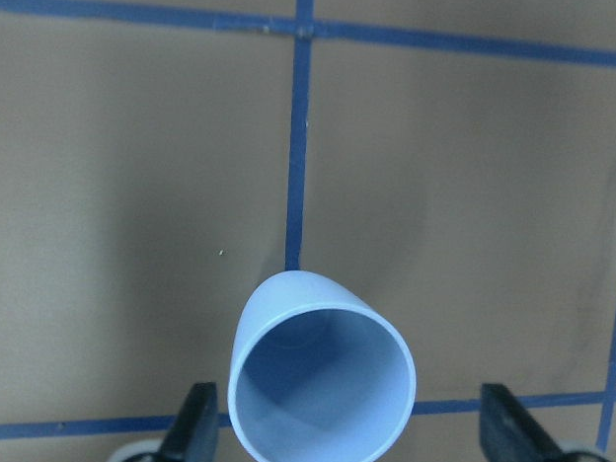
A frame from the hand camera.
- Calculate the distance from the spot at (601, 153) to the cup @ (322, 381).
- 23.8 centimetres
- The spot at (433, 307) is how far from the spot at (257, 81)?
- 18.3 centimetres
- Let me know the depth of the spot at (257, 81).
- 26.4 centimetres
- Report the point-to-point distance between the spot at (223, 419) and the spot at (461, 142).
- 23.3 centimetres
